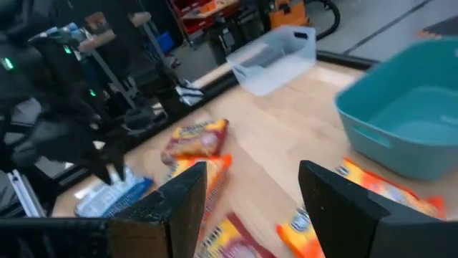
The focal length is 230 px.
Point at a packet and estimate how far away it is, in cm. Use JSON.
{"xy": [196, 140], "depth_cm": 44.5}
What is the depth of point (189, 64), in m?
3.561
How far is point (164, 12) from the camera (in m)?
3.883
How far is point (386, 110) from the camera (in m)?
0.364
